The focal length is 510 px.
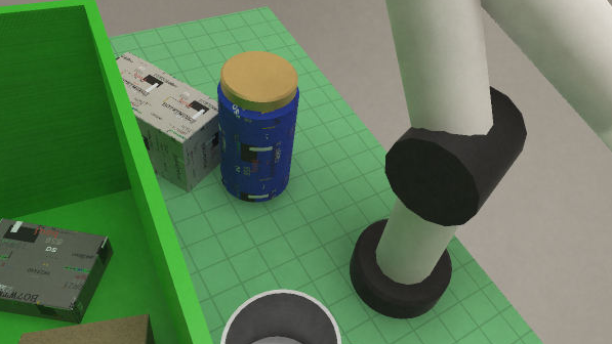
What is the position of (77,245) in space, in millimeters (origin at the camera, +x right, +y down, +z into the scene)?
(-197, 64, 473)

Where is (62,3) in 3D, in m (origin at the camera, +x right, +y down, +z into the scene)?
(-0.169, -0.118, 0.381)

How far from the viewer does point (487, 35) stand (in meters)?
2.122

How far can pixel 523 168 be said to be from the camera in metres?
1.656

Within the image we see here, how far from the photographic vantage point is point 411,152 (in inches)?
13.49

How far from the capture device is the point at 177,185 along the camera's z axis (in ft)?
1.836

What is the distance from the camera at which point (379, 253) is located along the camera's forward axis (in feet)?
1.561

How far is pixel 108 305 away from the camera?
472mm

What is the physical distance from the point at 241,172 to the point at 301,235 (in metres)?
0.091

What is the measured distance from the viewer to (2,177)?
1.559ft

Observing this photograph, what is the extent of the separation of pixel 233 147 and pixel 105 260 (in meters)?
0.152

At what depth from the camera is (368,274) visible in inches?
18.77

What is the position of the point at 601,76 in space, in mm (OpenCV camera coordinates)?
(186, -61, 306)

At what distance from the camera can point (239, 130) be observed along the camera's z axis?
471mm

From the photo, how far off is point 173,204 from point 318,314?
0.219 metres
